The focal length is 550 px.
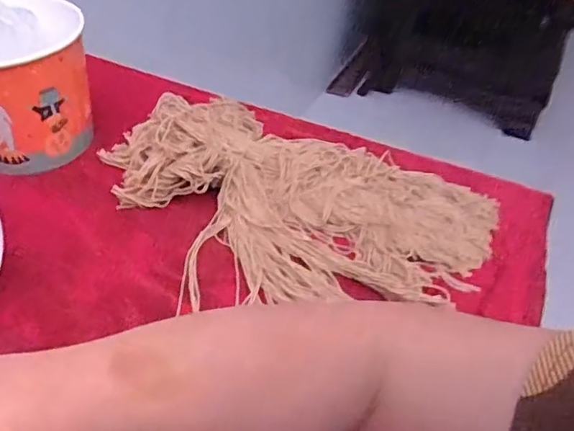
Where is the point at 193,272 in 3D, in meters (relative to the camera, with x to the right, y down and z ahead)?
(-0.083, 0.050, 0.481)

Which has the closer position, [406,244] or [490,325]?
[490,325]

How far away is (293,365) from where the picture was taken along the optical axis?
0.920 feet

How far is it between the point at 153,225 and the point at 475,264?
310 mm

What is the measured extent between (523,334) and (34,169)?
1.659ft

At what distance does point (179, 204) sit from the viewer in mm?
550

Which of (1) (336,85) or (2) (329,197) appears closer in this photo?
(2) (329,197)

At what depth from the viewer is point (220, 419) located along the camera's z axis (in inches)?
10.47

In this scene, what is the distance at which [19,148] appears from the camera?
1.852ft

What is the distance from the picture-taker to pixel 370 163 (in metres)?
0.569

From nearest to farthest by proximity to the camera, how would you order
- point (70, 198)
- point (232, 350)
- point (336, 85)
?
point (232, 350), point (70, 198), point (336, 85)

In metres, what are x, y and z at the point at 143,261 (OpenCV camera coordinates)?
(-0.132, 0.043, 0.504)

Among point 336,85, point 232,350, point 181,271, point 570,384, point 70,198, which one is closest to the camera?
point 570,384

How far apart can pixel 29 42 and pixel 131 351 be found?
0.389 m

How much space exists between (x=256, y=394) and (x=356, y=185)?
313 mm

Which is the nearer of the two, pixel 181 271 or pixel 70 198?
pixel 181 271

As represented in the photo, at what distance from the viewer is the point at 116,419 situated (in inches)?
9.71

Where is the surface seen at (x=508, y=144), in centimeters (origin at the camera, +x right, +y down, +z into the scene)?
(84.7, -27.1, 208.8)

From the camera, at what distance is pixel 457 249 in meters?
0.511

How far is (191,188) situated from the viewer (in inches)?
21.30

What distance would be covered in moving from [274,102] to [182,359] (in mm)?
1592

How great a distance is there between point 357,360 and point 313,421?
0.125 ft

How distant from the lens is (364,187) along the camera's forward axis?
1.793ft
